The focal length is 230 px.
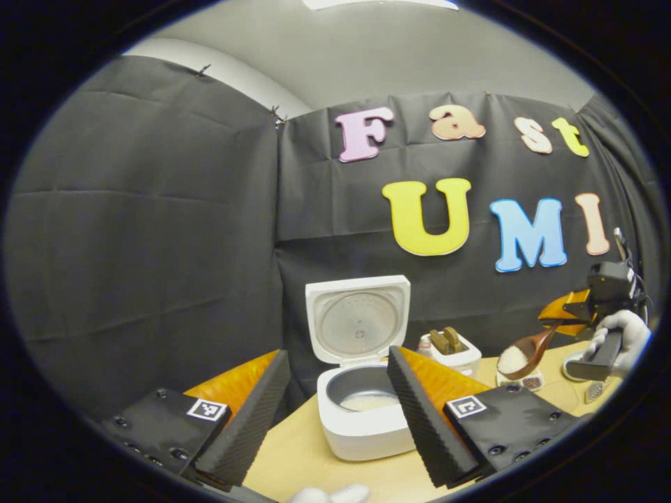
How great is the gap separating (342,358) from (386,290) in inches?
10.43

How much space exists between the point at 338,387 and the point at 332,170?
0.99 m

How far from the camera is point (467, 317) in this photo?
2.494ft

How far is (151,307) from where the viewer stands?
0.48 meters

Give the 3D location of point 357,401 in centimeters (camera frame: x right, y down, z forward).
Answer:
(6.1, 47.4, 48.8)

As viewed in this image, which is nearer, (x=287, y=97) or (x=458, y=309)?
(x=458, y=309)

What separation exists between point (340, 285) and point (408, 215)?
0.50 meters

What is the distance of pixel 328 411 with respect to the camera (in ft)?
1.18

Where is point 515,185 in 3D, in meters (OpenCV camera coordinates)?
(0.752, -0.317, 0.667)

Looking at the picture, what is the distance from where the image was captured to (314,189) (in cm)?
103.0

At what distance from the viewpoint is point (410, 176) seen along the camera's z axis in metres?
0.86

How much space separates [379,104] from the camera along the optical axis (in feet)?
3.11

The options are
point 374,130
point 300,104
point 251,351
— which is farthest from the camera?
point 300,104

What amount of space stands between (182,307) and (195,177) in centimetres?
53.1

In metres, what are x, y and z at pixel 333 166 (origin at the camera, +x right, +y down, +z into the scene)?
(-0.012, -0.465, 1.006)

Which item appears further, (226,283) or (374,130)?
(374,130)

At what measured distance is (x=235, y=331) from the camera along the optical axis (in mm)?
775

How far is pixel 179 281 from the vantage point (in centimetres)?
59.6

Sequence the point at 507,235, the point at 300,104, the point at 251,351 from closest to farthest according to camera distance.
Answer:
the point at 507,235
the point at 251,351
the point at 300,104

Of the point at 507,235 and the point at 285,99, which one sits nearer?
the point at 507,235

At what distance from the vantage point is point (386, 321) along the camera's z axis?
54.8 cm

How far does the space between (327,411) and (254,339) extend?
601 millimetres

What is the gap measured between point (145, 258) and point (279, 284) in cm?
67.6
